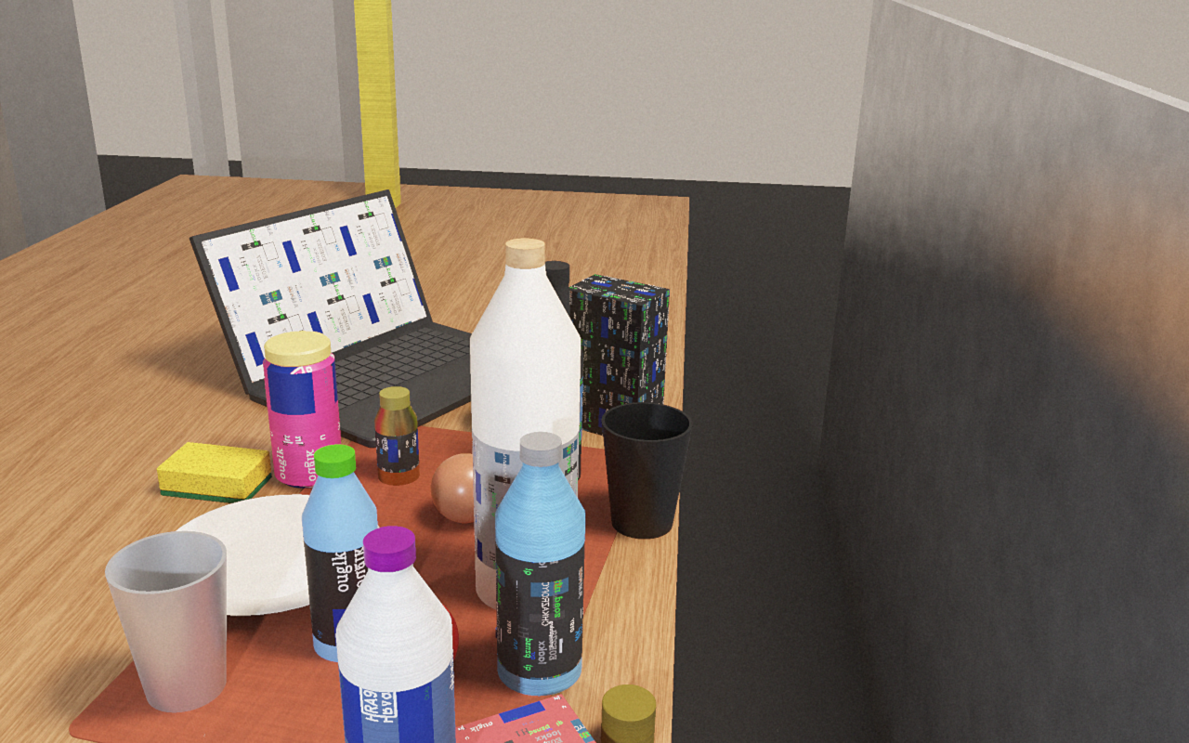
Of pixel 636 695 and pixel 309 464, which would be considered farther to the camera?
pixel 309 464

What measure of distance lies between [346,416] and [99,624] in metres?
0.40

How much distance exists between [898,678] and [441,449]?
818 mm

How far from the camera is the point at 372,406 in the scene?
124.0 cm

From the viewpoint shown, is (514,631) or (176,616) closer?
(176,616)

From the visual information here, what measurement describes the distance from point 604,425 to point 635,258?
3.008 ft

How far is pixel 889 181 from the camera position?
6.063ft

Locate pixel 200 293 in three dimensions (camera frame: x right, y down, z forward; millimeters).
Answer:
(-608, -120, 1633)

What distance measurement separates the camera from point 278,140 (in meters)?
3.72

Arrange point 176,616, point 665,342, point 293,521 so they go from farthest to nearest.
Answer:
point 665,342
point 293,521
point 176,616

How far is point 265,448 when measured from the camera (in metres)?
1.16

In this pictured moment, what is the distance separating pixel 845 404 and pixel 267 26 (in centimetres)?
246.5

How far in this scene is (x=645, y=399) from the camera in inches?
46.70

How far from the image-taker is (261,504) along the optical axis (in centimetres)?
101.9

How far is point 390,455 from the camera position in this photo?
107.8cm

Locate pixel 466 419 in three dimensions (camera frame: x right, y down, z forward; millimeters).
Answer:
(-150, 56, 1244)

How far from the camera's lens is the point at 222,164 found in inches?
134.37
